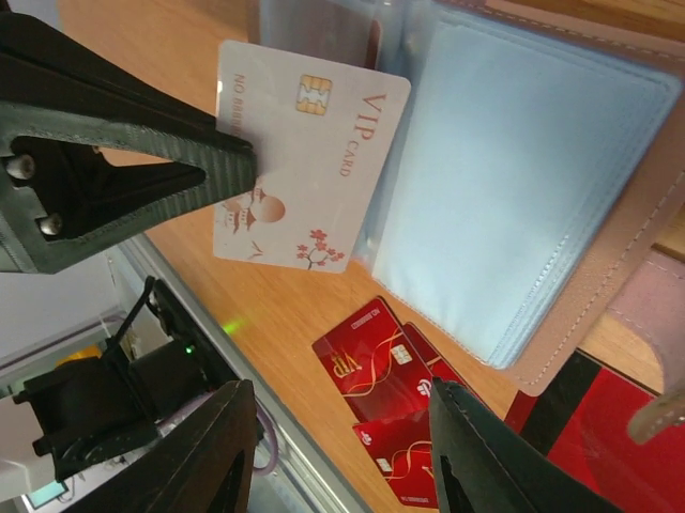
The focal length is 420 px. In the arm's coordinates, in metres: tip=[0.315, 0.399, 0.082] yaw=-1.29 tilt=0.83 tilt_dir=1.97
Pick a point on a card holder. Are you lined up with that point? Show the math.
Card holder: at (533, 127)
Going straight down, the gripper lands at: (484, 297)
Error right in the image ~ 0.004 m
Error up in the image ~ 0.052 m
Image right, in the arm's axes = (cos(yaw), sin(yaw)) = (cos(-1.29), sin(-1.29)) = (0.277, -0.961)
Image up, in the arm's axes = (-sin(yaw), cos(yaw)) = (0.961, 0.277)
Move = error right * image right + error up * image up = 0.004 * (0.277, -0.961) + 0.052 * (0.961, 0.277) = (0.051, 0.011) m
New position = tip + move = (0.315, 0.399) + (0.051, 0.011) = (0.366, 0.410) m
Length of the move = sqrt(0.051**2 + 0.011**2) = 0.052 m
Lined up (within 0.02 m)? 0.052 >= 0.02, so no
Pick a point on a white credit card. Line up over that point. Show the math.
White credit card: at (319, 120)
Going straight down, the gripper lands at: (484, 297)
Error right in the image ~ -0.052 m
Error up in the image ~ 0.048 m
Image right, in the arm's axes = (cos(yaw), sin(yaw)) = (cos(-1.29), sin(-1.29)) = (0.277, -0.961)
Image up, in the arm's axes = (-sin(yaw), cos(yaw)) = (0.961, 0.277)
Move = error right * image right + error up * image up = -0.052 * (0.277, -0.961) + 0.048 * (0.961, 0.277) = (0.032, 0.063) m
New position = tip + move = (0.315, 0.399) + (0.032, 0.063) = (0.347, 0.462) m
Length of the move = sqrt(0.032**2 + 0.063**2) = 0.071 m
Already lined up (within 0.02 m)? 0.071 >= 0.02, so no
